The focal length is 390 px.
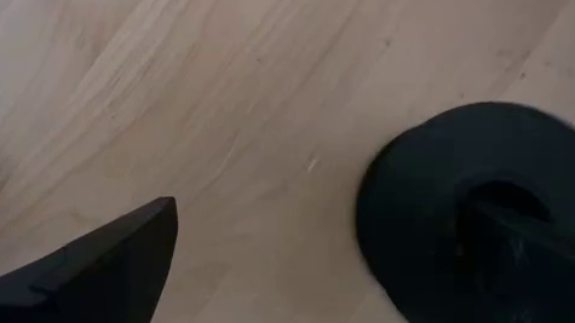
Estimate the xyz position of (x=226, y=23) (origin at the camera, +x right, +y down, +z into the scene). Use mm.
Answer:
(-22, -51, 142)

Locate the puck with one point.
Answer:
(461, 192)

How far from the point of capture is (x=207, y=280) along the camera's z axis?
13.7cm

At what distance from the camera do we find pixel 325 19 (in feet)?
0.461

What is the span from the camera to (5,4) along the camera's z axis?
14.6 cm

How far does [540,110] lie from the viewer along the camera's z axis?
0.442ft

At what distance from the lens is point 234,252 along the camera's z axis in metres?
0.137

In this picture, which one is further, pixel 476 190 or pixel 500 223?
pixel 476 190

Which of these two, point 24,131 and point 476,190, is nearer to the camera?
point 476,190

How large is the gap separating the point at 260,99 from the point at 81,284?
0.295ft

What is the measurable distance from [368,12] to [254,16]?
0.041 meters

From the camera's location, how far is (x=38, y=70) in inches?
5.65

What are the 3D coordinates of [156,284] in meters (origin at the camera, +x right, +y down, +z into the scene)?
(-0.032, 0.030, 0.095)

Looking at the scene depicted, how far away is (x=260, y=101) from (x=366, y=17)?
0.049 meters

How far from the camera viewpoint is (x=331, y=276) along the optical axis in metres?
0.136

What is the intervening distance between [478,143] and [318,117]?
5.2 cm

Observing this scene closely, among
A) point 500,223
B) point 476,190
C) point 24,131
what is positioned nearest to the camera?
point 500,223

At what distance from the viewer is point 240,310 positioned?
136 mm
